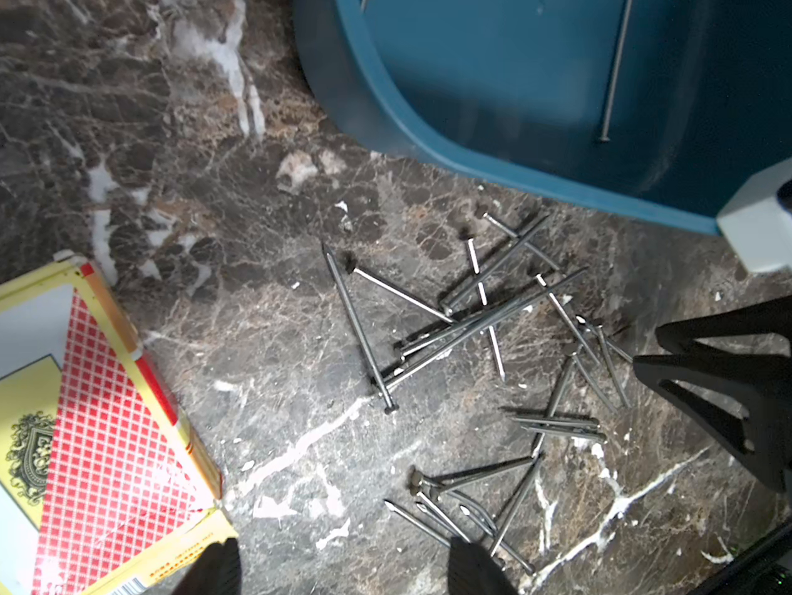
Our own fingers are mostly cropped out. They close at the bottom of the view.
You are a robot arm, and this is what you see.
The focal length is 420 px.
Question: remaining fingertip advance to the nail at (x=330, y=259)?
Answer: 0.101 m.

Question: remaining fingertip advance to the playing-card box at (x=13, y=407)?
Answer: 0.035 m.

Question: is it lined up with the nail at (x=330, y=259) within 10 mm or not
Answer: No.

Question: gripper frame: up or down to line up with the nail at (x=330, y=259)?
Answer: Up.

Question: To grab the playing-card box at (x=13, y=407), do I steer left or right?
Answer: Left.

